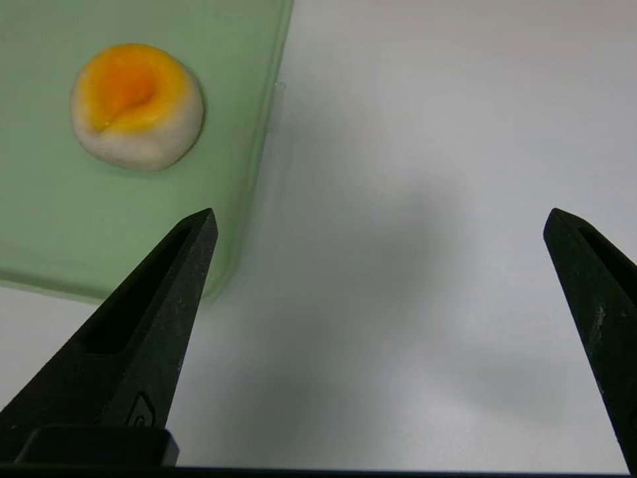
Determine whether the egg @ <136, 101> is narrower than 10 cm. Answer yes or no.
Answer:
Yes
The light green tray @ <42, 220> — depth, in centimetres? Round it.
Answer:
~24 cm
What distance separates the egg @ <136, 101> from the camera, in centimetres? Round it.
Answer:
~22 cm
